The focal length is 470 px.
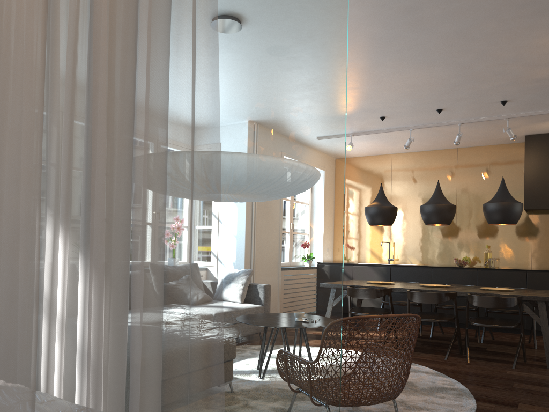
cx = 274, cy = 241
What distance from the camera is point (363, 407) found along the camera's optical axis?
10.5 ft

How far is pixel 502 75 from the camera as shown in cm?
455

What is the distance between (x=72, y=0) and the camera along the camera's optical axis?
2.72 ft

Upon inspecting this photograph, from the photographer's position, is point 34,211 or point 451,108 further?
point 451,108

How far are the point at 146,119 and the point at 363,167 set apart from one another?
25.7ft

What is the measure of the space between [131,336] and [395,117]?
5.68m

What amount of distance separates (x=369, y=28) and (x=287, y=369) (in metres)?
2.86

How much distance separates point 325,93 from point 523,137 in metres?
6.11

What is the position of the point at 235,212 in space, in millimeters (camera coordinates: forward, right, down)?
(2100, -175, -128)

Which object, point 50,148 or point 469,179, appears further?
point 469,179

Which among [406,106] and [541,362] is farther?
[406,106]

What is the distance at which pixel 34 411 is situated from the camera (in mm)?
730

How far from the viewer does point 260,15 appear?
6.77ft

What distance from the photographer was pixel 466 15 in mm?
3430

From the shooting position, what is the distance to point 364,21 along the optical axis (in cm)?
355

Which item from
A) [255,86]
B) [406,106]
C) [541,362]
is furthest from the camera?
[406,106]

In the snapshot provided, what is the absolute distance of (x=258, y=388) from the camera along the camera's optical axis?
201cm

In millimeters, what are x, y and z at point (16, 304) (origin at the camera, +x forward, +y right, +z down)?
(698, -379, 92)

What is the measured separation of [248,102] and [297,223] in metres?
0.60

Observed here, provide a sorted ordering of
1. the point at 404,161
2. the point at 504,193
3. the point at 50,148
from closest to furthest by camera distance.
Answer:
the point at 50,148 < the point at 504,193 < the point at 404,161

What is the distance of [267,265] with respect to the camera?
2.01m

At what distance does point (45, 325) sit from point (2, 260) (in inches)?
6.6

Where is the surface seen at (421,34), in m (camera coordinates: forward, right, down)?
(3.75, 1.16, -1.64)
